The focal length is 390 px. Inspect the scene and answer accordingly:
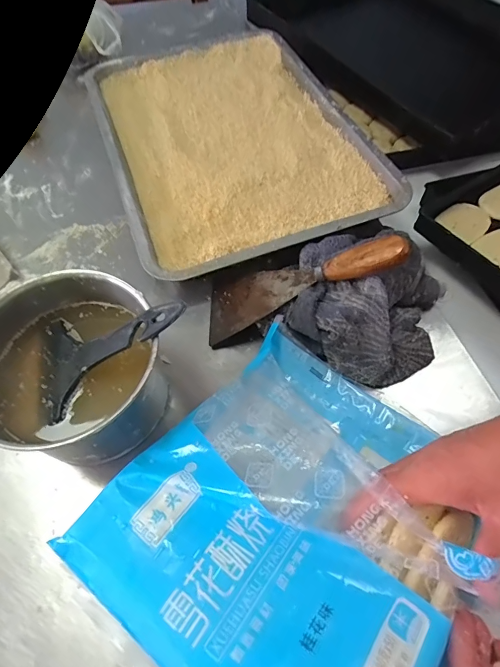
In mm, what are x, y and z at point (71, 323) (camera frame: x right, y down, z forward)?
(-168, -10, 370)

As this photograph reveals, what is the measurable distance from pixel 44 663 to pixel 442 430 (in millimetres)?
406

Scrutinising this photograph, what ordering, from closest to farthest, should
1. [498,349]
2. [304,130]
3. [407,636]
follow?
[407,636] → [498,349] → [304,130]

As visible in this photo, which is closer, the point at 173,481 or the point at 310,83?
the point at 173,481

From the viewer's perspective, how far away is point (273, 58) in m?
0.683

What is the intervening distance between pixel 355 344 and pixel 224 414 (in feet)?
0.472

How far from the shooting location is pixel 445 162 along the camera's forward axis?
670 millimetres

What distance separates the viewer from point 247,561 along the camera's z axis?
27.3cm

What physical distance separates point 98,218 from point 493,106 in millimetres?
1018

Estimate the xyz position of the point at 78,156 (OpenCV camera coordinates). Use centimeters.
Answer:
(-26.8, -27.7, 61.3)

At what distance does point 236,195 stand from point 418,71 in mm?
826

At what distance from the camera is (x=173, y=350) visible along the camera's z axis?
423 mm

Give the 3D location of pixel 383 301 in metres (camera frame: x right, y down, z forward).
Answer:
(0.126, -0.030, 0.370)

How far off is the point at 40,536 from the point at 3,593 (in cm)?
4.5

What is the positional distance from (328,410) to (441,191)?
431mm

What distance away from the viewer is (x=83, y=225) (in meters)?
0.526

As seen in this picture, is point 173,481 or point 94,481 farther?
point 94,481

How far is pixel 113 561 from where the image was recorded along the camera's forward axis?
0.281m

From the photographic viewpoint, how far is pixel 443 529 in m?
0.284

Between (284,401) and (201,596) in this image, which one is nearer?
(201,596)

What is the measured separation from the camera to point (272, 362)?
0.369m

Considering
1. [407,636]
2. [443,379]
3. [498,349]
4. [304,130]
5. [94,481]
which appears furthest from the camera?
[304,130]

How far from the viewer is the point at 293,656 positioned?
24.4cm
